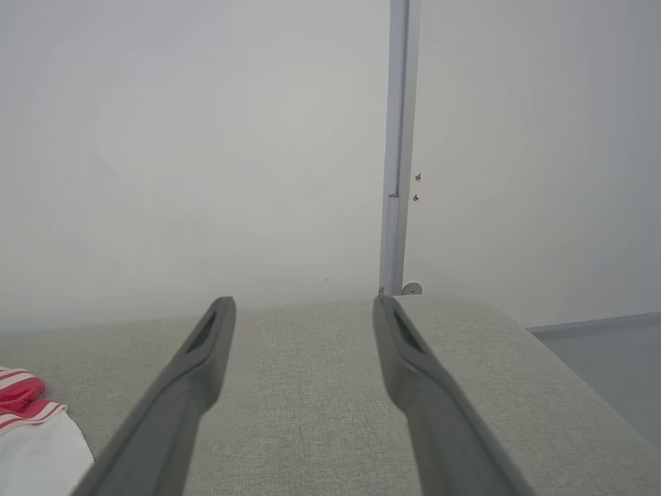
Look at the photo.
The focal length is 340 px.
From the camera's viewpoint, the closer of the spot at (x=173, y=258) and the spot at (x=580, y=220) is the spot at (x=173, y=258).
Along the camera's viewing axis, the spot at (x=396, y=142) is 24.8 inches out.
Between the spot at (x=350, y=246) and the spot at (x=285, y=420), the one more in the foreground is the spot at (x=285, y=420).
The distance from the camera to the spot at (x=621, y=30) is 25.1 inches.
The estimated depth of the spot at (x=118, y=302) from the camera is 22.1 inches.
